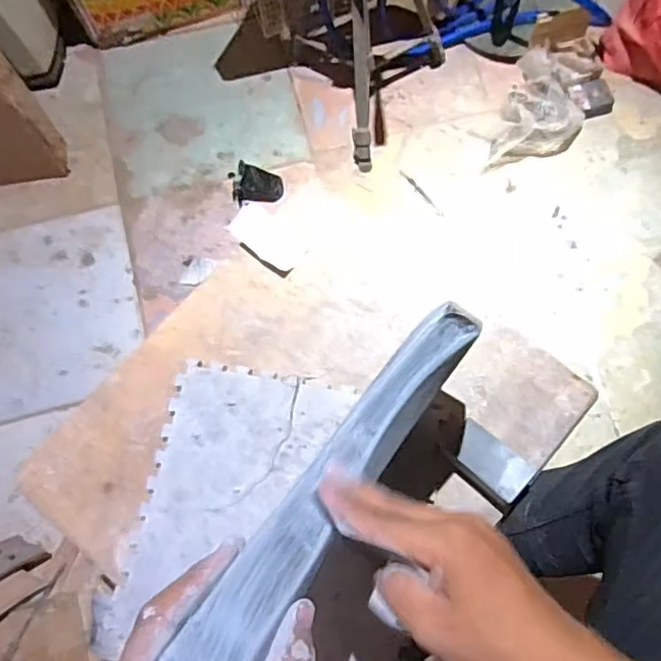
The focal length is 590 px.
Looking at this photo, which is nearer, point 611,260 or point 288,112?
point 611,260

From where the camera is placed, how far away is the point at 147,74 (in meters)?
1.394

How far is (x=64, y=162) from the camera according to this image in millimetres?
1274

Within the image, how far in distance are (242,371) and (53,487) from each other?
0.244 m

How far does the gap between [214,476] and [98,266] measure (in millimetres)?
708

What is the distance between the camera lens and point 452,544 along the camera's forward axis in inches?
11.68

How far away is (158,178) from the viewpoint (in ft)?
4.274

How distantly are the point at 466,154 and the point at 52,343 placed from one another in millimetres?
894

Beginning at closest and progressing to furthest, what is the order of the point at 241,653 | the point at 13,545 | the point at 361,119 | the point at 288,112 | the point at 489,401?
1. the point at 241,653
2. the point at 489,401
3. the point at 13,545
4. the point at 361,119
5. the point at 288,112

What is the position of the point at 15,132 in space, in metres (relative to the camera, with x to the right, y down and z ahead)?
(-0.554, -0.341, 1.190)

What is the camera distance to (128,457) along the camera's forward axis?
67.6 centimetres

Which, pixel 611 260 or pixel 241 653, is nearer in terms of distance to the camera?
pixel 241 653

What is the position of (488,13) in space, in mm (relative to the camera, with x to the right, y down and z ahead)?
(347, -664, 1347)

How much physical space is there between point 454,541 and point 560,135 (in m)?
1.113

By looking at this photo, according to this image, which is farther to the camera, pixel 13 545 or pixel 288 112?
pixel 288 112

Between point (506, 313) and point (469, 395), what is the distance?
0.498 m

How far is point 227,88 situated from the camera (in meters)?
1.395

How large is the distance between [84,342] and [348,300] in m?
0.661

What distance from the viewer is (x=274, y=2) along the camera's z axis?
128.8 centimetres

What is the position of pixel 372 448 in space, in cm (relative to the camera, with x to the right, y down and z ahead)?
(2.9, 7.9, 37.8)

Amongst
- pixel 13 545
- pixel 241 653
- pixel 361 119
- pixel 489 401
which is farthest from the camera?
pixel 361 119

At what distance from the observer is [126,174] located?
129.9cm

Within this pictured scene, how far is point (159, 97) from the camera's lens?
138.5cm
